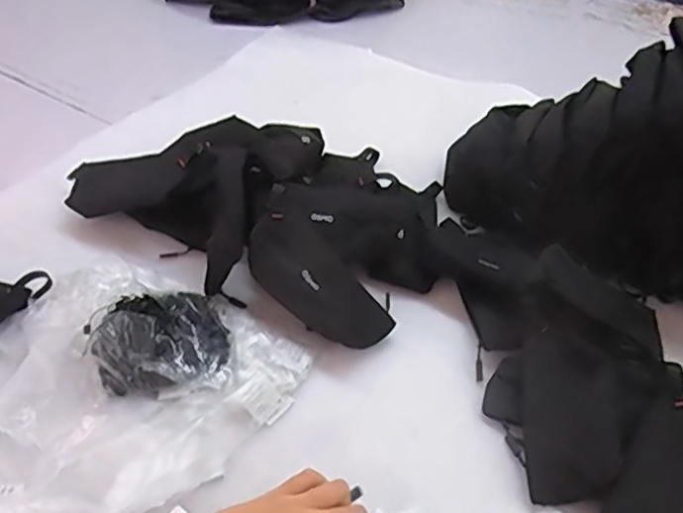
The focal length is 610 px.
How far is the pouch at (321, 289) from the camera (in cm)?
72.4
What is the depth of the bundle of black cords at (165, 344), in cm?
65.4
